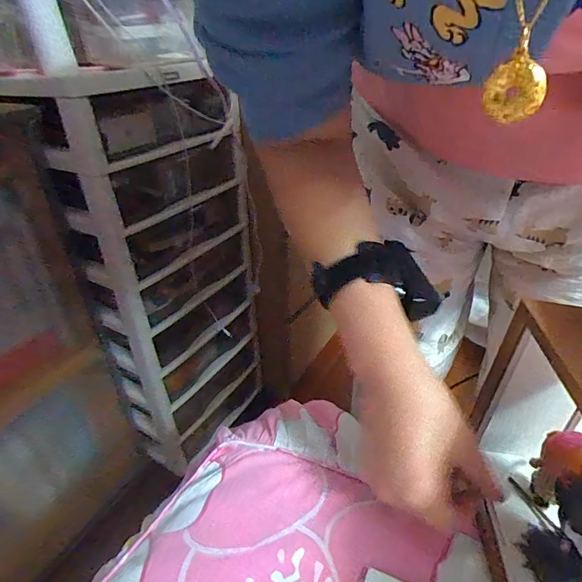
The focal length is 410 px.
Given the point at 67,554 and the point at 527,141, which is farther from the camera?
the point at 67,554

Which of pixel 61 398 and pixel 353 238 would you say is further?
pixel 61 398

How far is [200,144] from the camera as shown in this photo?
688 mm

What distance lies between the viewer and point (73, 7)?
60.7 centimetres

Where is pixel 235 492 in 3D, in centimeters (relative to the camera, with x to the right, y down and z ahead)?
(-4.6, 16.6, 33.8)

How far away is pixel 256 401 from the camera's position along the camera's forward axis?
1.098m

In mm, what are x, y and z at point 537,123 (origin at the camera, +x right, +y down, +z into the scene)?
(205, -139, 343)

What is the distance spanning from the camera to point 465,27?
20.2cm

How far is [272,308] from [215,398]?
0.862 ft

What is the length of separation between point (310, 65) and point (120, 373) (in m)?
0.683

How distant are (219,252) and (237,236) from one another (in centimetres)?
6.3

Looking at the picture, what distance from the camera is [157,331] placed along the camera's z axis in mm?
736

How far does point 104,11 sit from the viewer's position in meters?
0.565

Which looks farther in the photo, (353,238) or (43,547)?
(43,547)

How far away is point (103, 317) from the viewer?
71.1 cm

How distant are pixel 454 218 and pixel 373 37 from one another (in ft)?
0.721

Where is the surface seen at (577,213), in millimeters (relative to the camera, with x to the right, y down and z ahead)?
(268, -72, 385)

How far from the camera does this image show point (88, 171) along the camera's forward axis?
56.6 centimetres

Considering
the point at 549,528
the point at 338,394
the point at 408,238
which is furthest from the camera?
the point at 338,394

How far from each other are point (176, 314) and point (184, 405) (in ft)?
0.703

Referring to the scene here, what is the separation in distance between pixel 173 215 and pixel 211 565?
530 mm

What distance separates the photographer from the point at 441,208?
1.363ft

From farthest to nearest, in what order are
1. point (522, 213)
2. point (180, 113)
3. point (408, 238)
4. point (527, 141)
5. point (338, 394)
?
1. point (338, 394)
2. point (180, 113)
3. point (408, 238)
4. point (522, 213)
5. point (527, 141)
